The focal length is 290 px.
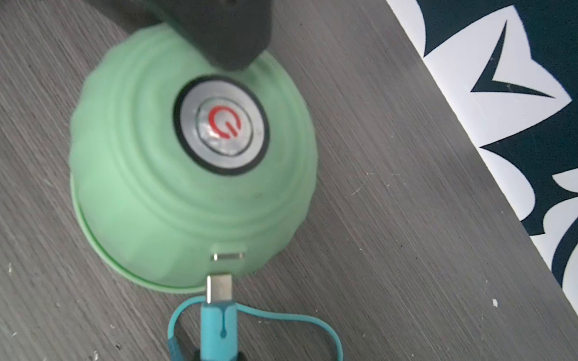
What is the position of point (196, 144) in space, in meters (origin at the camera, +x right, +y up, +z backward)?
(-0.023, 0.008, -0.069)

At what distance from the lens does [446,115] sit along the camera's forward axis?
1.192 ft

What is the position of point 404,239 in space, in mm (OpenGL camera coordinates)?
(96, -49, -274)

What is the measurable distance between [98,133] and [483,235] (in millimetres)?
367

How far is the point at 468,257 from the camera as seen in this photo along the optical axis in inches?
12.33

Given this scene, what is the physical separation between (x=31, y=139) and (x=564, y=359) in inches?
19.81

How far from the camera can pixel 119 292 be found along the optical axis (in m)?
0.146

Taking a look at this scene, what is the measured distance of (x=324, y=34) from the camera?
0.972 feet

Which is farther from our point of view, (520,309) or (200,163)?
(520,309)

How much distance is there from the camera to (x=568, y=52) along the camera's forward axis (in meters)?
0.333

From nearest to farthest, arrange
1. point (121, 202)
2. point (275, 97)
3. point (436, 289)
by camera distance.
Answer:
point (121, 202) → point (275, 97) → point (436, 289)

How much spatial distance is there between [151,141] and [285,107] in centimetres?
4.1

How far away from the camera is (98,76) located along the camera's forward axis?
0.228ft

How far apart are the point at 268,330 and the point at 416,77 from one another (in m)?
0.295

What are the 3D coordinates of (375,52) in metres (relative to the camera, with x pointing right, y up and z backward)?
(0.084, 0.121, -0.330)

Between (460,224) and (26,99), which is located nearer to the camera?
(26,99)

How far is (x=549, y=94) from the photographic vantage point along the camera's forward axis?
35.4 cm

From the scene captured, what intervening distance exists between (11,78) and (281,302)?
8.22 inches

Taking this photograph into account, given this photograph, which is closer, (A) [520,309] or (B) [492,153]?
(A) [520,309]

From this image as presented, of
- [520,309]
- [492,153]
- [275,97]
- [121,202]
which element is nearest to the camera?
[121,202]

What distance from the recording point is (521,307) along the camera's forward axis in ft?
1.094

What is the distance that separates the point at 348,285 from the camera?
0.751 feet

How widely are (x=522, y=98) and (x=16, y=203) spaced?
461mm
